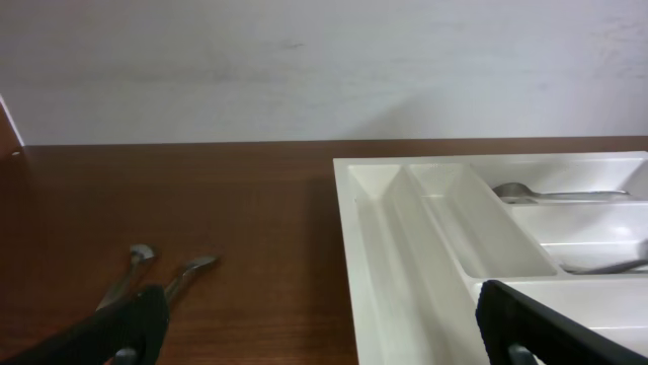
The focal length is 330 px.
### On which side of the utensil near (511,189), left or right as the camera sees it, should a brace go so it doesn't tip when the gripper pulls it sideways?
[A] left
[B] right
[A] left

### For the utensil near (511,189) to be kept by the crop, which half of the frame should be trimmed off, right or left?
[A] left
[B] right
[A] left

